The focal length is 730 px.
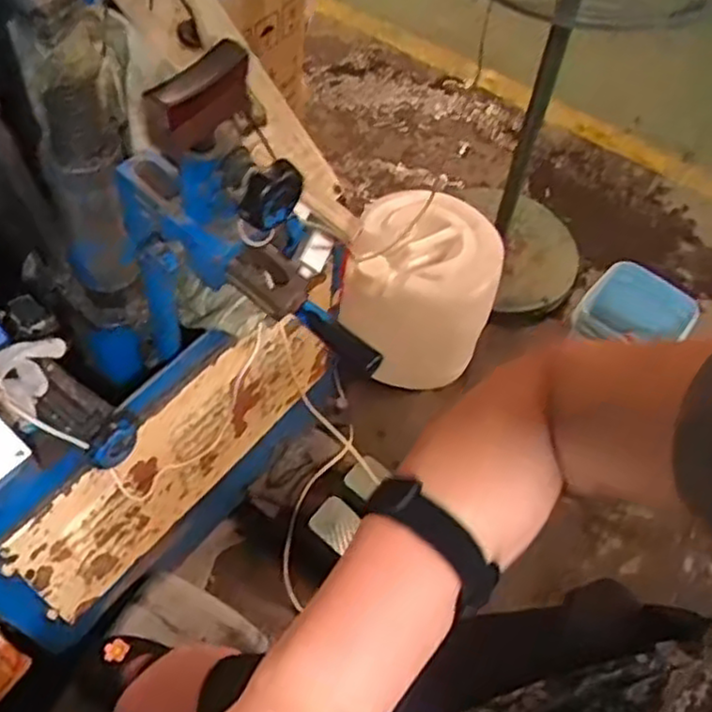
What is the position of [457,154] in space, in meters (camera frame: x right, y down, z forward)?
(0.317, -0.627, 2.258)

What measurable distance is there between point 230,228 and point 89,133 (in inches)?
7.90

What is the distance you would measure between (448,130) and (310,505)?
137.6 cm

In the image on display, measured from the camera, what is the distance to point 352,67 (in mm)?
2427

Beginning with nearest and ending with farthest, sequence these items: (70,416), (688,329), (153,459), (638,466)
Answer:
(638,466), (70,416), (153,459), (688,329)

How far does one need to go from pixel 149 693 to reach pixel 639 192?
6.757ft

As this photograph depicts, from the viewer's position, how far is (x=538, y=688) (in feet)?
1.613

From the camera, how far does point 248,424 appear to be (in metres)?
1.159

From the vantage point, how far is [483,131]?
2.349 m

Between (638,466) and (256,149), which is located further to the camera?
(256,149)

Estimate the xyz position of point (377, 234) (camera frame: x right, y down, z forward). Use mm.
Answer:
(42, -240, 1429)

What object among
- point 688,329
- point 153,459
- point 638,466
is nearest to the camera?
point 638,466

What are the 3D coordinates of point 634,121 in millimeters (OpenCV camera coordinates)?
(910, -766, 2370)

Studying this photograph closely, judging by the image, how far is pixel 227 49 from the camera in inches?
19.43

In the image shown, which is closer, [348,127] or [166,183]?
[166,183]

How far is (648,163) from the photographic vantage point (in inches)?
90.13

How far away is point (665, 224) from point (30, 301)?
1.789 m

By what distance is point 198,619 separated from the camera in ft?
3.674

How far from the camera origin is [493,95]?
2.450m

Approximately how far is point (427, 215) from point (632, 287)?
0.519 m

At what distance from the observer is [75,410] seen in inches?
32.64

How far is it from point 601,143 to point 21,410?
2088mm
